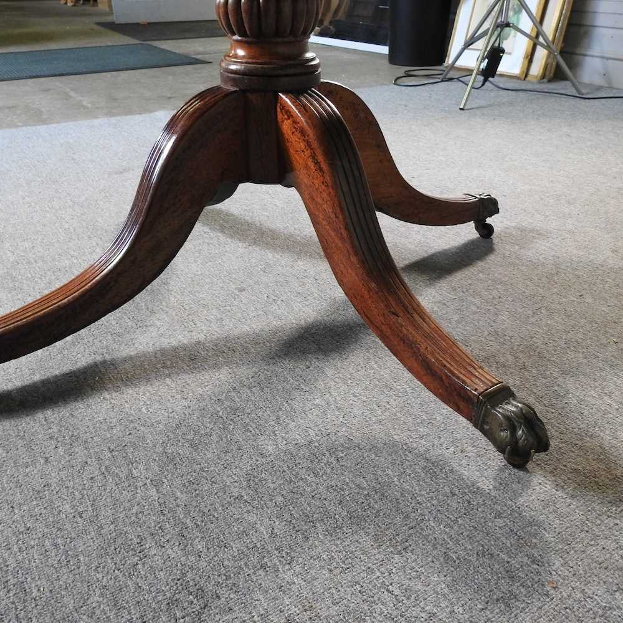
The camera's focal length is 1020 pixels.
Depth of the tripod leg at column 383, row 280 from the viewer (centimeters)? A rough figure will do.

107cm or so.

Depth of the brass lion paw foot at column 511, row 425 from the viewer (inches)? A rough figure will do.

It's 37in away.

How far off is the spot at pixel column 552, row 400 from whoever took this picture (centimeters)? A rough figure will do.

113cm, roughly.

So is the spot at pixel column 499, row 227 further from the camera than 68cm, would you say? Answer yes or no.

yes

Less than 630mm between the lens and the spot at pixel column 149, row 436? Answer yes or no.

no

